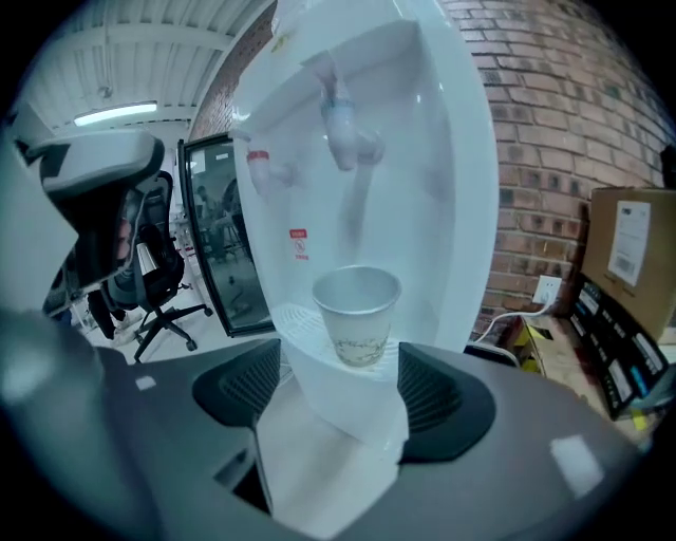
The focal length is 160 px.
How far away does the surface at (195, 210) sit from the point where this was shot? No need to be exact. about 55 centimetres
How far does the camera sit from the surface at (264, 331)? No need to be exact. about 78 centimetres
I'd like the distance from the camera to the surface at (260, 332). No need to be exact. about 78 centimetres
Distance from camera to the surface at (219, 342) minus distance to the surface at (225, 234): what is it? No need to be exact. about 11 centimetres
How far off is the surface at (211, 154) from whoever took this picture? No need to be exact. about 51 centimetres
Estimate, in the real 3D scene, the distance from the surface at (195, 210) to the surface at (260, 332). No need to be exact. about 68 centimetres
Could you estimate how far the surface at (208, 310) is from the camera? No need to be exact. about 97 centimetres
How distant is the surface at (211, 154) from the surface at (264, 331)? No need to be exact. about 91 centimetres
